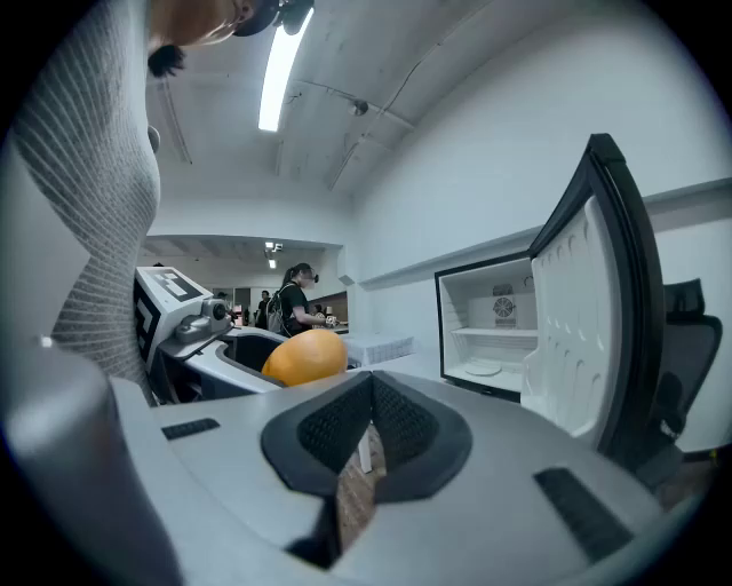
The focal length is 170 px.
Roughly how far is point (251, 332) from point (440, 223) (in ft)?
5.281

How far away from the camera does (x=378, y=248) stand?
222.9 centimetres

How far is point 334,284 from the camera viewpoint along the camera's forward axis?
3457 mm

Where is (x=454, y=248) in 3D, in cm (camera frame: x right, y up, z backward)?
(70.2, 34.0, -131.6)

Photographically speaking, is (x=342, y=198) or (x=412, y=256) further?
(x=342, y=198)

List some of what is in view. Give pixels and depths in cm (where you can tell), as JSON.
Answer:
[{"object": "small black fridge", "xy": [495, 327]}, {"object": "orange fruit", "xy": [303, 355], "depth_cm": 12.7}]

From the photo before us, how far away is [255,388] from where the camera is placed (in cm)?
9.8

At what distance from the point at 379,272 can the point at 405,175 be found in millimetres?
1229

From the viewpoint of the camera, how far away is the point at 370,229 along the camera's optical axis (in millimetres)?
2404

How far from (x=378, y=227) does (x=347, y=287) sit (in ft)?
3.457

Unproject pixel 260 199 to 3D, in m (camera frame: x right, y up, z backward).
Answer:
(-1.571, 1.312, -2.101)

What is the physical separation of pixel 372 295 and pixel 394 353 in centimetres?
104.2

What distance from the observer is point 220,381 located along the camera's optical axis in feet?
0.304

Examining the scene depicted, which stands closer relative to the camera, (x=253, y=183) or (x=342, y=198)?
(x=253, y=183)

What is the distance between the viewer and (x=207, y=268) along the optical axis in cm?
404.2

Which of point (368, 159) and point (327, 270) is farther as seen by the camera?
point (327, 270)

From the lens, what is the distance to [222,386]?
0.303ft

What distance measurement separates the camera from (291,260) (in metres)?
5.050
